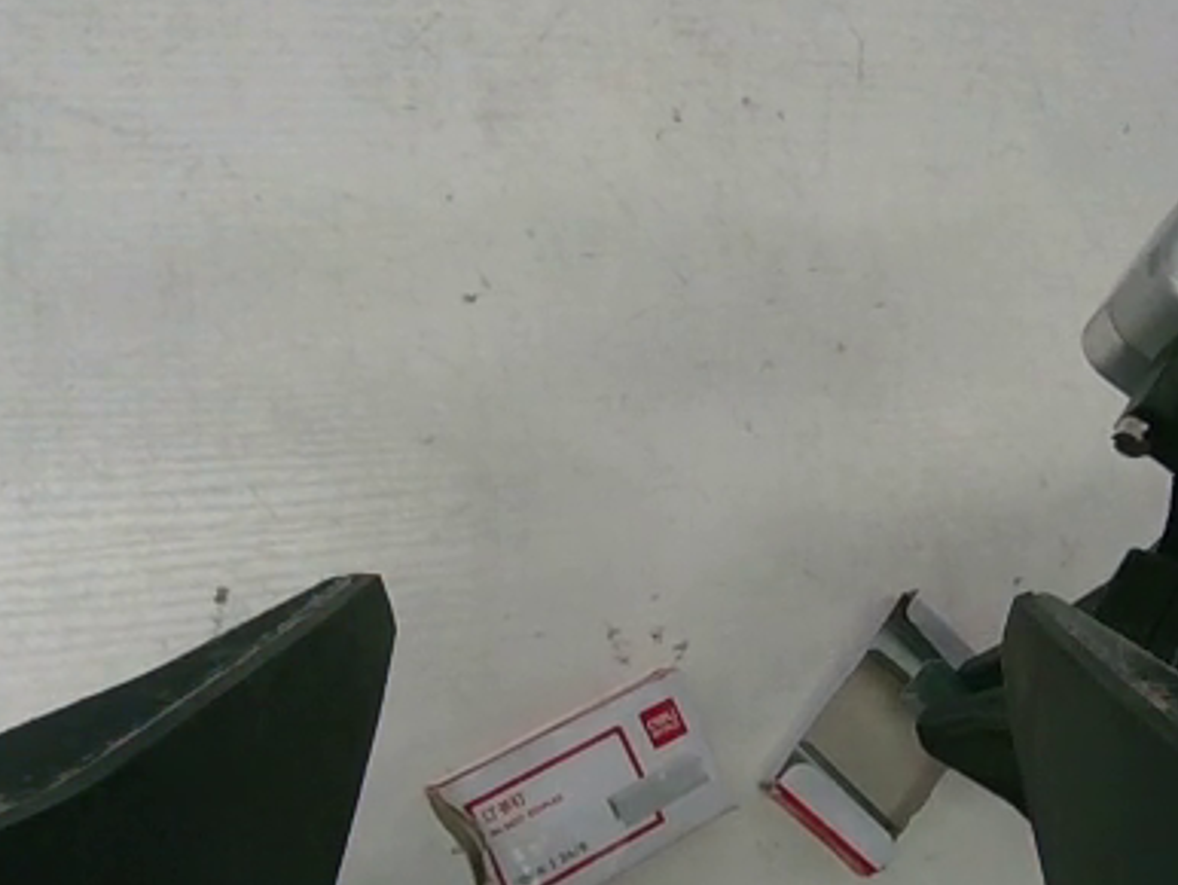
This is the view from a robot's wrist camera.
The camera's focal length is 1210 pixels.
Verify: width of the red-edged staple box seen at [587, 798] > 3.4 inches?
No
